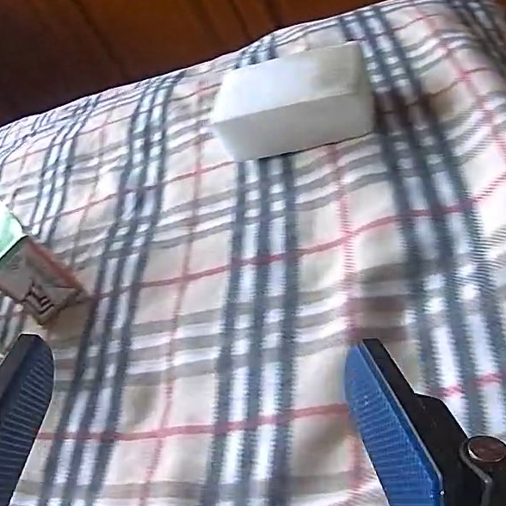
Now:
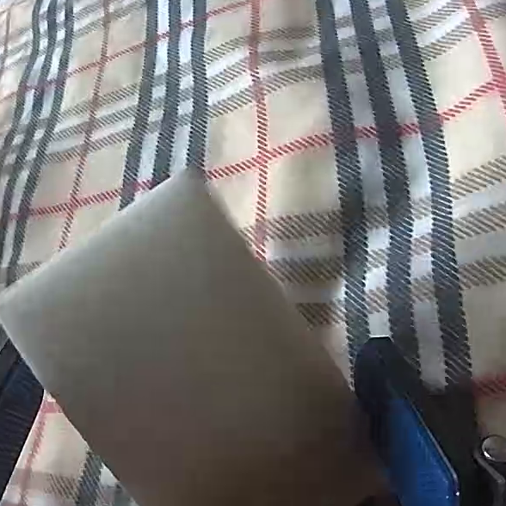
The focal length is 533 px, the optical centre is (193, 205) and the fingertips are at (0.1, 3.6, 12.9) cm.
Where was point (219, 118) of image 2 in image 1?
[309, 212]
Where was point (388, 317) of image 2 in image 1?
[446, 330]
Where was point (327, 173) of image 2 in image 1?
[393, 241]
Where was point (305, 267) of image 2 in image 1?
[379, 302]
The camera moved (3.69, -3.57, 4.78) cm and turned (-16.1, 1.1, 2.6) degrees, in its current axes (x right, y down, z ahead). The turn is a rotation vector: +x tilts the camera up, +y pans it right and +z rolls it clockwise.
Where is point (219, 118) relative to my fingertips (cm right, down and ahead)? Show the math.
In image 1: (309, 212)
Lens distortion: small
With the camera's turn undone = (309, 212) rotated by (16.1, -1.1, -2.6) degrees = (299, 54)
Parallax in x = 299 - 219 = 80 px
Pixels from centre = 299 - 193 = 106 px
Depth = (focal length * move right - pixels from centre * move ahead) / parallax = (533 * 3.69 - 106 * 4.78) / 80 = (1966.77 - 506.68) / 80 = 1460.09 / 80 = 18.3 cm
Right of the camera = (x - centre x) * depth / focal length = (219 - 193) * 18.3 / 533 = 0.9 cm
Down from the camera = (y - centre y) * depth / focal length = (118 - 205) * 18.3 / 533 = -3.0 cm
From the fingertips = (right, down, depth) - fingertips = (0.9, -3.0, 18.3) - (0.1, 3.6, 12.9) = (0.8, -6.6, 5.4) cm
Between the fingers? no
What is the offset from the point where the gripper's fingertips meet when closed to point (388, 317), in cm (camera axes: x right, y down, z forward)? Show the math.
In image 1: (446, 330)
Lens distortion: large, but it mostly cancels out here
With the camera's turn undone = (446, 330) rotated by (16.1, -1.1, -2.6) degrees = (430, 167)
Parallax in y = 167 - 317 = -150 px
Pixels from centre = 167 - 205 = -38 px
Depth = (focal length * move down - pixels from centre * move ahead) / parallax = (533 * (-3.57) - (-38) * 4.78) / (-150) = (-1902.81 - (-181.64)) / (-150) = -1721.17 / (-150) = 11.5 cm
Right of the camera ≈ 4.5 cm
Down from the camera ≈ 2.6 cm
From the fingertips = (right, down, depth) - fingertips = (4.5, 2.6, 11.5) - (0.1, 3.6, 12.9) = (4.4, -1.0, -1.4) cm
Between the fingers? maybe
